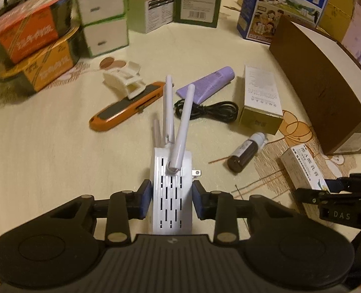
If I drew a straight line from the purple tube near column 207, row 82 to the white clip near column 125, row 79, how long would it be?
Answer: Somewhere around 13.6 cm.
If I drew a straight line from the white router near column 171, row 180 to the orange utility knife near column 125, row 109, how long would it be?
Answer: Somewhere around 15.6 cm.
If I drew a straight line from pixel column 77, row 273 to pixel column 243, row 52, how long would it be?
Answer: Somewhere around 49.5 cm.
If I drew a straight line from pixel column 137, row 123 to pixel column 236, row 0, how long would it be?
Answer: Somewhere around 88.9 cm.
